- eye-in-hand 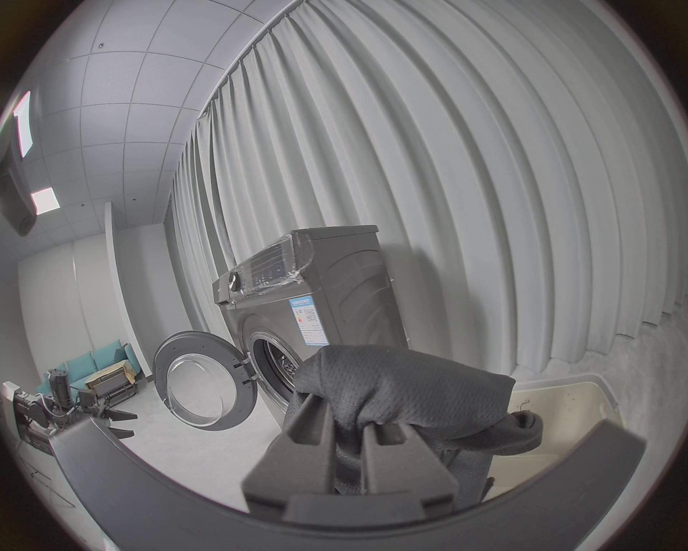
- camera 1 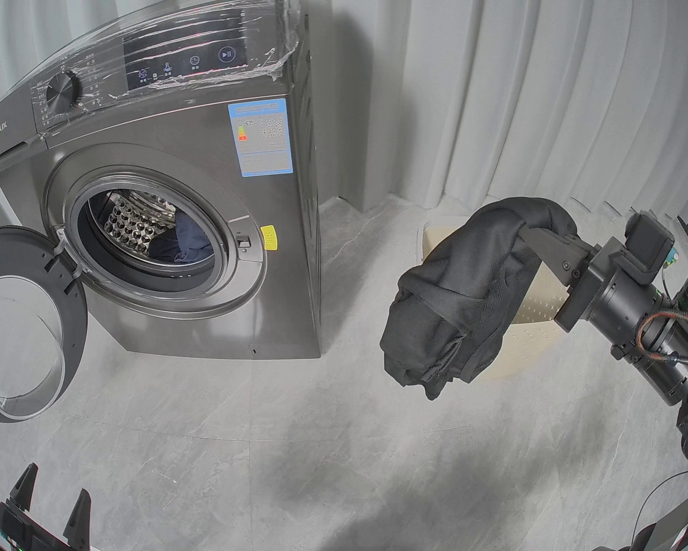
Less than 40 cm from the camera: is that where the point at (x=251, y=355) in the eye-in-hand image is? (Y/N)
N.
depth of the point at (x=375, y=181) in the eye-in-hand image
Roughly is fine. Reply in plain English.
In camera coordinates, the point at (x=375, y=181) in the eye-in-hand image has a depth of 79 cm.
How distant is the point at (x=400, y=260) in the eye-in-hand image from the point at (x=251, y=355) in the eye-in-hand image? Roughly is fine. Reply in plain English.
Measured point to point, the point at (x=251, y=355) in the eye-in-hand image and the point at (x=400, y=260) in the eye-in-hand image are 73 cm apart.
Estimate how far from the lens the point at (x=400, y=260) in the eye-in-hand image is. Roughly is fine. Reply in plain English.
In camera coordinates, the point at (x=400, y=260) in the eye-in-hand image has a depth of 82 cm.
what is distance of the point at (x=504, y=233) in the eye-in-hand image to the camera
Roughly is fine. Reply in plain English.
By my estimate, the point at (x=504, y=233) in the eye-in-hand image is 58 cm from the camera.
